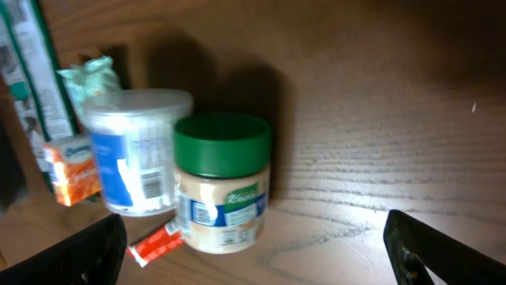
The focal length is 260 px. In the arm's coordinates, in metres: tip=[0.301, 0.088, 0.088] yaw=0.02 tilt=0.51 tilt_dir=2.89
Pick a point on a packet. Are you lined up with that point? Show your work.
Packet: pixel (67, 151)
Where the gripper would land: (320, 153)
Offset right in the image ≈ -0.265 m
Offset up in the image ≈ -0.033 m
Image right, in the arm's axes = (cos(yaw), sin(yaw)) = (cos(0.02), sin(0.02)) = (1.000, 0.020)
Image up, in the arm's axes = (-sin(yaw), cos(yaw)) = (-0.020, 1.000)
Move = offset right * image right + offset up * image up = -0.265 * (1.000, 0.020) + (-0.033) * (-0.020, 1.000) = (-0.264, -0.038) m
Target = tip + move = (0.301, 0.088) + (-0.264, -0.038) = (0.037, 0.050) m
Distance to move = sqrt((-0.264)^2 + (-0.038)^2) = 0.267 m
Lined up (within 0.02 m)? 0.267 >= 0.02, so no
